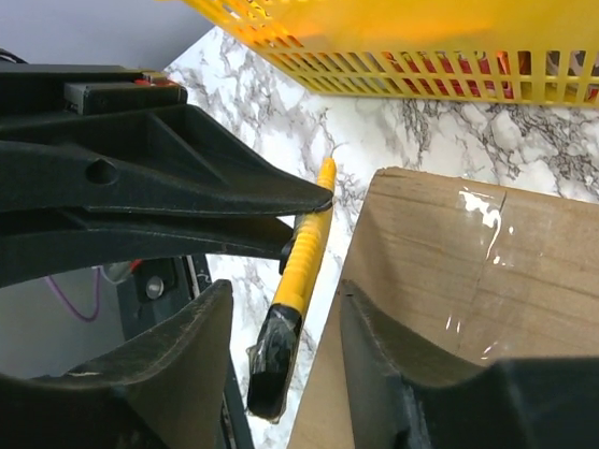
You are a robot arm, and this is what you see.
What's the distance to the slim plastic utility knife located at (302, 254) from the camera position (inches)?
5.4
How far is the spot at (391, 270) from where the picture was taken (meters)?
0.230
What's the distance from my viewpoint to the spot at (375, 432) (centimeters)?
7.1
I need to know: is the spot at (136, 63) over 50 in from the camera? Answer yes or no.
no
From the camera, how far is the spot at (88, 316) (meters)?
0.624
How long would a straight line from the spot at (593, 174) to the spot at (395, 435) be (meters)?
0.382
